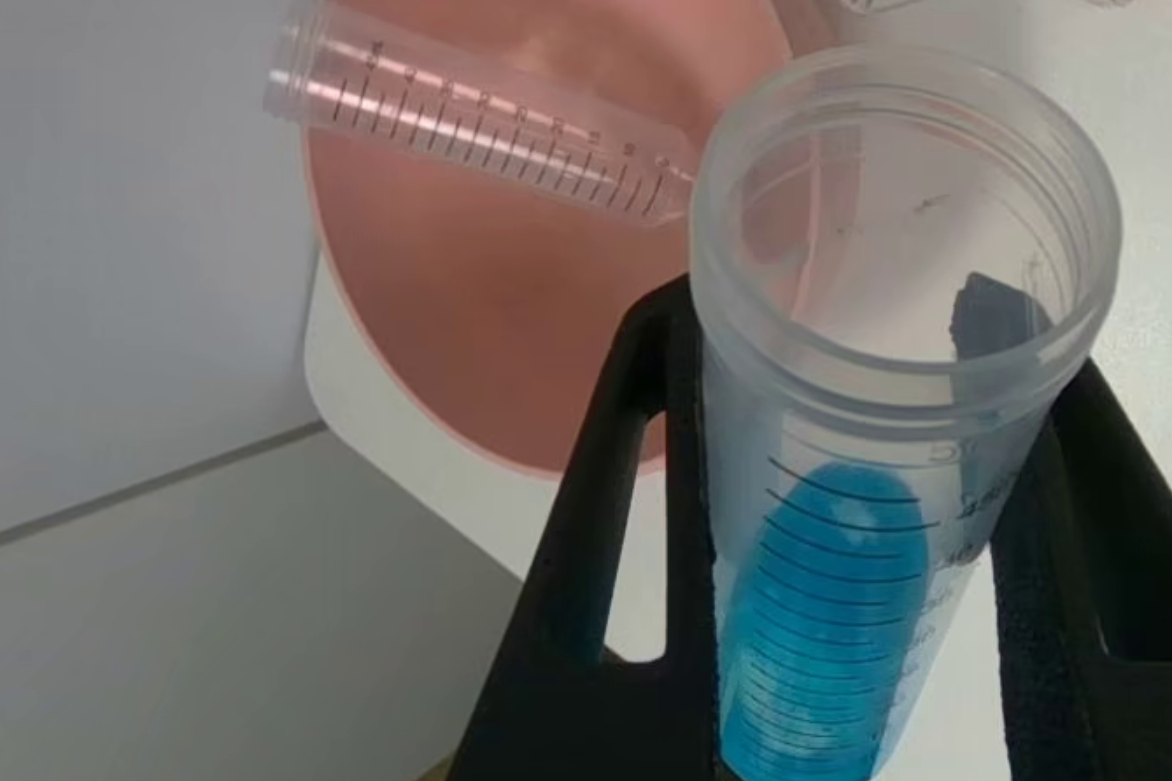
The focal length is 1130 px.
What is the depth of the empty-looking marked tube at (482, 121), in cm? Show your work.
Physical size: about 2.6 cm
Edge pixels: (466, 167), (503, 64)
Size in pixels = sqrt((503 - 466)^2 + (167 - 64)^2) = 109 px
Depth = focal length * physical size / size in pixels = 1130 * 2.6 / 109 = 27.0 cm
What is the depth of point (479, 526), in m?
0.410
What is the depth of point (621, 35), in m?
0.306
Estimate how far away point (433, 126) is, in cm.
27.0
